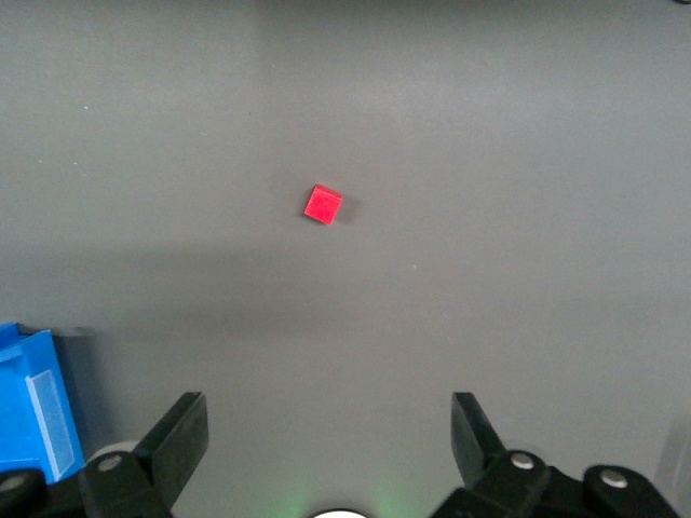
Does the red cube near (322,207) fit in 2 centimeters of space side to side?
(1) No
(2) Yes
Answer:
(1)
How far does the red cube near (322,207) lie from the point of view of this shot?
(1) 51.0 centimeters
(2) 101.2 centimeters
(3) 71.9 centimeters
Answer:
(1)
